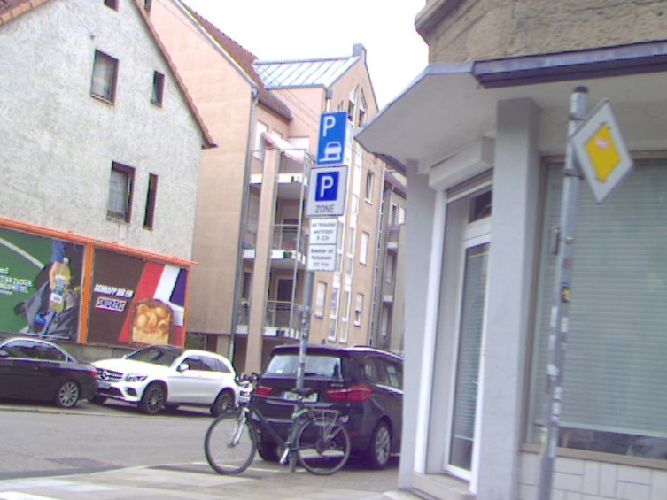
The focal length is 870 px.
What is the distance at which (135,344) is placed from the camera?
25.4 m

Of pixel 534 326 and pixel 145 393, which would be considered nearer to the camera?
pixel 534 326

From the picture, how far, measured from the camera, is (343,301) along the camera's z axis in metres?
37.5

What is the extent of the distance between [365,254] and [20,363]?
2339cm

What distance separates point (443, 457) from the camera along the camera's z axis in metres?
7.96

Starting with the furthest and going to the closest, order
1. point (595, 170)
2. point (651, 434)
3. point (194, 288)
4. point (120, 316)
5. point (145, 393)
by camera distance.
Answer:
point (194, 288) → point (120, 316) → point (145, 393) → point (651, 434) → point (595, 170)

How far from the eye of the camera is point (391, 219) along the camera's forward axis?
46451 millimetres

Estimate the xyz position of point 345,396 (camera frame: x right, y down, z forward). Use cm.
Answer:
(15, 180, 1101)

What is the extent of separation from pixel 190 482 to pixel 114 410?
1182cm

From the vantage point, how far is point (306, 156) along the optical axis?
31942mm

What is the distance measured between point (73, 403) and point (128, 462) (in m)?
8.04

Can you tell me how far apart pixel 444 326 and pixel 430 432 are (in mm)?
956

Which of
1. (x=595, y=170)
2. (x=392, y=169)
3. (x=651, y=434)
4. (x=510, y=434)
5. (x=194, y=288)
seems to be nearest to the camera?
(x=595, y=170)

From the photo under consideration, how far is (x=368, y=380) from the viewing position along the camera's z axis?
1129 cm

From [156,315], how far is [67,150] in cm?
517

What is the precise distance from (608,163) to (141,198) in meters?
22.4

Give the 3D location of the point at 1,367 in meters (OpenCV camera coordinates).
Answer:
(-6.36, 2.22, 17.22)

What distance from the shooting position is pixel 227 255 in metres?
32.8

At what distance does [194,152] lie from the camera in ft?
90.9

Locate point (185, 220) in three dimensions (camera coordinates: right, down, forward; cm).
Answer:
(-445, -79, 2733)

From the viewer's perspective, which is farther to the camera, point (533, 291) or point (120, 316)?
point (120, 316)

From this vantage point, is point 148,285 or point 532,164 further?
point 148,285

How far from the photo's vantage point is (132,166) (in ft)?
84.3
